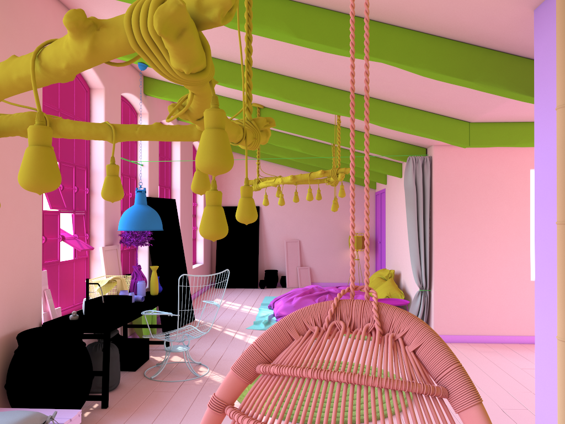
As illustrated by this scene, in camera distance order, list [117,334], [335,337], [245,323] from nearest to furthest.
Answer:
[335,337], [117,334], [245,323]

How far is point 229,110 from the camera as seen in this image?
7.76 metres

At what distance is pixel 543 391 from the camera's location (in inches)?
111

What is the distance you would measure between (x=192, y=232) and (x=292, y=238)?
10.6 feet

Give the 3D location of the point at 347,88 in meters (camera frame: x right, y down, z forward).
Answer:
(0.74, -1.47, 5.56)

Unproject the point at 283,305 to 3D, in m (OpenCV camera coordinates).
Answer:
(0.02, 1.60, 8.99)

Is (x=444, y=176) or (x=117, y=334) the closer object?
(x=117, y=334)

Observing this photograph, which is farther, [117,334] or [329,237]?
[329,237]

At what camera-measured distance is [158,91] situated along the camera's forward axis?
782 cm

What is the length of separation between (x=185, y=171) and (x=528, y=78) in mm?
8007

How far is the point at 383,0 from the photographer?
3.30 meters

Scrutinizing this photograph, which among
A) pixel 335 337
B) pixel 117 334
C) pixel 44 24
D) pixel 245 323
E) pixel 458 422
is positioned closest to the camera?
pixel 335 337

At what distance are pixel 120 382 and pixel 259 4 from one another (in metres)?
4.22

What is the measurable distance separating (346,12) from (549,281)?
7.61 feet

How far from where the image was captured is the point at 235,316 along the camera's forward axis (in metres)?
9.22

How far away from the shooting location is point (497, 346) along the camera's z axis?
7005mm

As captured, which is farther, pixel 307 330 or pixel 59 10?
pixel 59 10

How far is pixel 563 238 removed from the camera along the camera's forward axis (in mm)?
2115

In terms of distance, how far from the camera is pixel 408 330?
1.16 m

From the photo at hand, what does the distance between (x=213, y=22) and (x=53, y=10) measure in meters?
4.88

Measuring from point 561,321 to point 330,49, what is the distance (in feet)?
8.17

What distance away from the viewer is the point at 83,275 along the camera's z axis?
20.3ft

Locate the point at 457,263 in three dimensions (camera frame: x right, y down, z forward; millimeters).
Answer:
(2598, 673, 7258)
